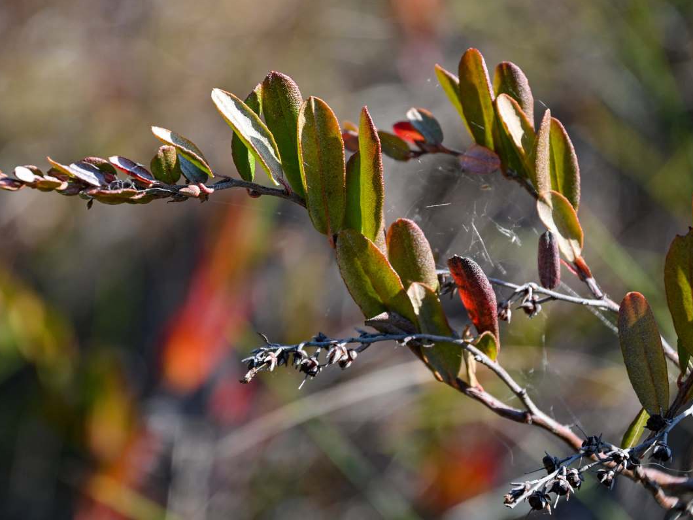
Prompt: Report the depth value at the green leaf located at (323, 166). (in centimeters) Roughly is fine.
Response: around 14 cm

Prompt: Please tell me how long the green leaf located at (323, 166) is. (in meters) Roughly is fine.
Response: around 0.03 m

